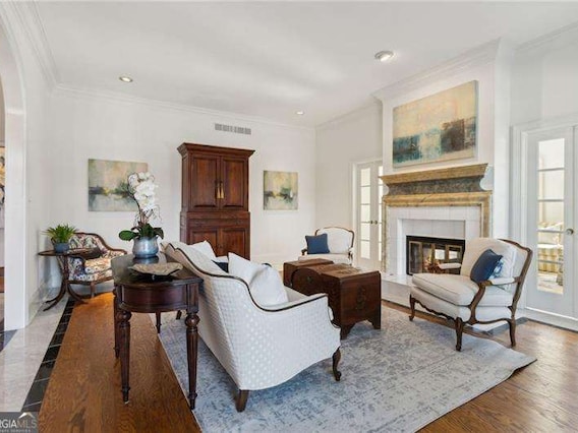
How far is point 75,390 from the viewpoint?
2.21 m

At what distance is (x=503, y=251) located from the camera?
2.96 meters

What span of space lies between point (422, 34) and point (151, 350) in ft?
13.9

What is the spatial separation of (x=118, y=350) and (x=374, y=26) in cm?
396

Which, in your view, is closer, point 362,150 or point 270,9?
point 270,9

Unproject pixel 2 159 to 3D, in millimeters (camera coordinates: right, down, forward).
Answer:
(-4508, -908, 5093)

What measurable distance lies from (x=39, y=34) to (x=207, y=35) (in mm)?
1805

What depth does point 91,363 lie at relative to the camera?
2.62 meters

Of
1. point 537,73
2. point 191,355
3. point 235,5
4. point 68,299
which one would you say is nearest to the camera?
point 191,355

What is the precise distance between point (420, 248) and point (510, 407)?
287 centimetres

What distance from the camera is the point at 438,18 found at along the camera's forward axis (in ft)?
10.2

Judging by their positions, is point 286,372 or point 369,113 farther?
point 369,113

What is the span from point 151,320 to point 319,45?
12.2 feet

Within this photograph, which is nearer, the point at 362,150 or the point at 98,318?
the point at 98,318

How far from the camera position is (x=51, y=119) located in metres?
4.75

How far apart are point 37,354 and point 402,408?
2995 millimetres

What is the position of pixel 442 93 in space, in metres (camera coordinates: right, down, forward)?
(2.10, -1.69, 4.19)

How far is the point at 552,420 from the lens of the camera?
184cm

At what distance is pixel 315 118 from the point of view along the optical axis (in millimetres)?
6499

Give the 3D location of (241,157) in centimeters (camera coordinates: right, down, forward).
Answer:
(-86, -109, 573)

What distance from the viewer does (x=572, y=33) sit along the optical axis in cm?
326

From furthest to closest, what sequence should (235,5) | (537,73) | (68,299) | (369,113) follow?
(369,113) > (68,299) > (537,73) > (235,5)

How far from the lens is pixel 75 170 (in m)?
5.00
